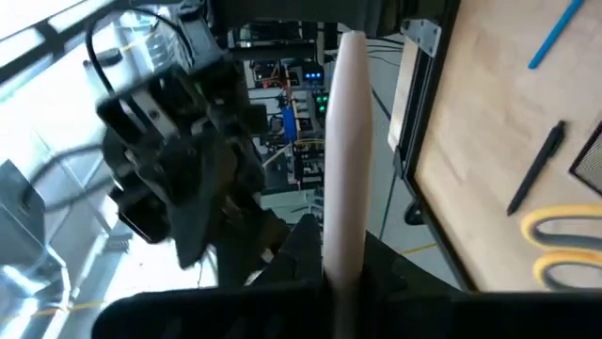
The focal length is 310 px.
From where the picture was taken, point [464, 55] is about 48.5 cm away.
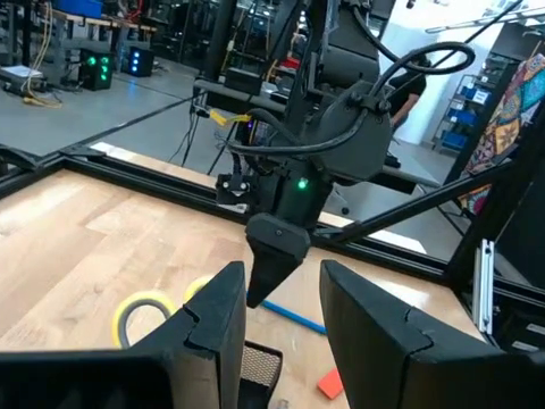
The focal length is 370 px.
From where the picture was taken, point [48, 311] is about 35.0 cm away.
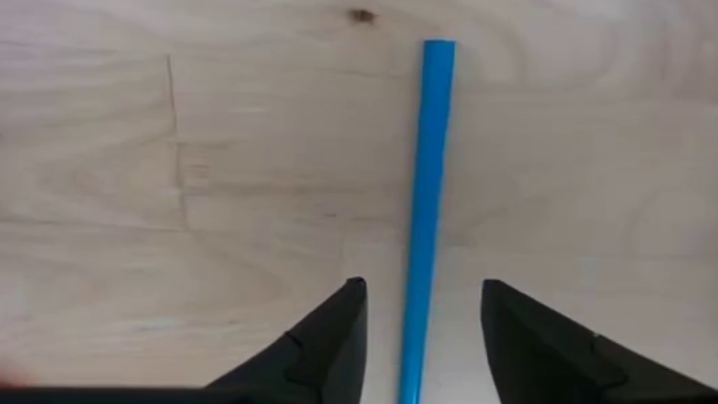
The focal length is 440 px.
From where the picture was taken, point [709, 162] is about 11.4 cm away.
